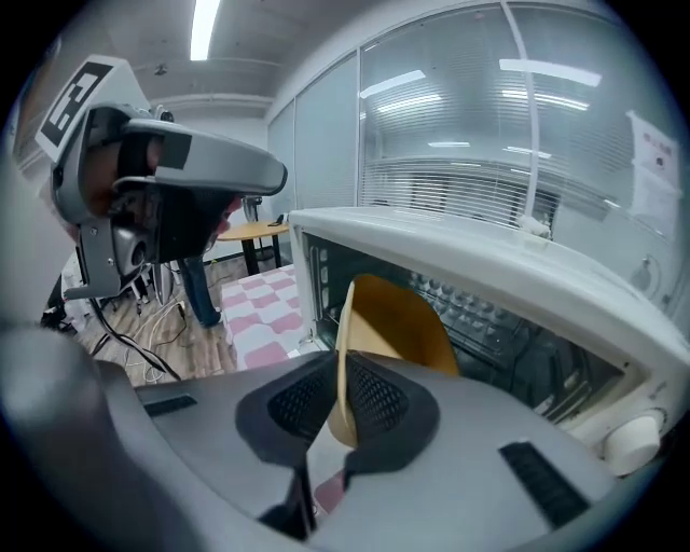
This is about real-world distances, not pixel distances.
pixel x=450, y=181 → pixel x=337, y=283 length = 33.1 in
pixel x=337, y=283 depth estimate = 11.5 in
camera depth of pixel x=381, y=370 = 3.1 in
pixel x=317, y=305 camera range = 11.1 in
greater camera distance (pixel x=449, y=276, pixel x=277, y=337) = Pixel x=277, y=337
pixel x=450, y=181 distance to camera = 27.2 in
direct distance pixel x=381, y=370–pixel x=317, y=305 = 8.4 in
